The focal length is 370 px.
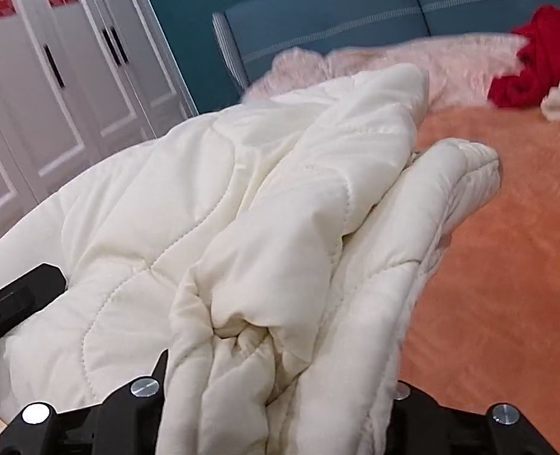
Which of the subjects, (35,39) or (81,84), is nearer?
(35,39)

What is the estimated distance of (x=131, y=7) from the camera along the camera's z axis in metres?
1.74

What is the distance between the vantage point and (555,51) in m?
0.83

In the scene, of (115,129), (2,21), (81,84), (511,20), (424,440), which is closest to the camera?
(424,440)

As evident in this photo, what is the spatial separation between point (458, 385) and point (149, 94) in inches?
77.87

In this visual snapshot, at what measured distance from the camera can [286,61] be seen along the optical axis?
1.48m

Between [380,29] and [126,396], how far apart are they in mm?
1686

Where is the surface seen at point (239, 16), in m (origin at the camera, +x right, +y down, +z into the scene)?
(-0.196, -1.048, 1.630)

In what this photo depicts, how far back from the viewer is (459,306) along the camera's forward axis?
443 millimetres

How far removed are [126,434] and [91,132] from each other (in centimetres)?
170.8

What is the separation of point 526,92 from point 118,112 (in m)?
1.72

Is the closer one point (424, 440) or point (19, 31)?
point (424, 440)

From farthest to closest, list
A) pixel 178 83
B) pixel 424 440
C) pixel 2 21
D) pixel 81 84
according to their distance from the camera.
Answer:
1. pixel 178 83
2. pixel 81 84
3. pixel 2 21
4. pixel 424 440

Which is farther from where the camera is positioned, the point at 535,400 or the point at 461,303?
the point at 461,303

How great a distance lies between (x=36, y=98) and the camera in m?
1.22

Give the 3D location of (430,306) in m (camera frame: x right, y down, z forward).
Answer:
(0.203, 0.106, 0.465)

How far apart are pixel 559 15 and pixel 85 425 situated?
156.6 cm

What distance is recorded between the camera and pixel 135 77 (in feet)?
5.77

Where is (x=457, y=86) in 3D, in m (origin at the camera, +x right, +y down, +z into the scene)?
(0.583, -0.455, 1.058)

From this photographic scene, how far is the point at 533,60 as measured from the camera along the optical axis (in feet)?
2.96

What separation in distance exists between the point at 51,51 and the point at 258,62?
0.98m

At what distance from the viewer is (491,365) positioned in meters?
0.35

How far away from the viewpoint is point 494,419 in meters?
0.07
